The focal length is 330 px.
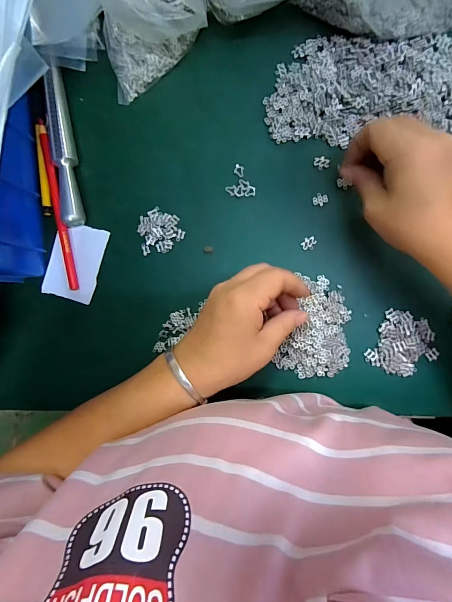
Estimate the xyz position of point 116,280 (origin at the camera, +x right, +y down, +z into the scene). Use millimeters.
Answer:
(-112, -21, 334)

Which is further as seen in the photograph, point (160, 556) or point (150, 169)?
point (150, 169)

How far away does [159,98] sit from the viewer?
0.33 m

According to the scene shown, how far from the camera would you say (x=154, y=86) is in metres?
0.33

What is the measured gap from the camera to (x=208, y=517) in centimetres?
15.4

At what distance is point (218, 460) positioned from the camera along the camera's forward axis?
0.592 ft

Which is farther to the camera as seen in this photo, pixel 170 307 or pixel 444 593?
pixel 170 307

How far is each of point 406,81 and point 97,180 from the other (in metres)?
0.31

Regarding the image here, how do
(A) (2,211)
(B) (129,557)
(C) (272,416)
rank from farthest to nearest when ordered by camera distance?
(A) (2,211)
(C) (272,416)
(B) (129,557)

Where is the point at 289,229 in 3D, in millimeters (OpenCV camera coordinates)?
(61, -69, 316)

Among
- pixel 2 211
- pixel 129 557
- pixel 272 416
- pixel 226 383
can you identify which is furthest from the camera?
pixel 2 211

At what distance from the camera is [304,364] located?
12.23 inches

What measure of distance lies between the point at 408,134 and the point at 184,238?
7.87 inches

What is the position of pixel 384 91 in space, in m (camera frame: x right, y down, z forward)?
(0.145, -0.191, 0.301)

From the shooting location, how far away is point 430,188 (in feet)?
0.71

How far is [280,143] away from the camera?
0.32 meters

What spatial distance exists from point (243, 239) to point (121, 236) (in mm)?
123

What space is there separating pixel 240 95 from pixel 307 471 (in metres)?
0.33

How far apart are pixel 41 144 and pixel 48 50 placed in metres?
0.09

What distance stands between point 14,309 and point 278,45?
372 millimetres

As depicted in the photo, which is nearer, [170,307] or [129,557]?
[129,557]

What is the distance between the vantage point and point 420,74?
11.81 inches

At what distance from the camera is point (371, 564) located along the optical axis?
0.464 feet
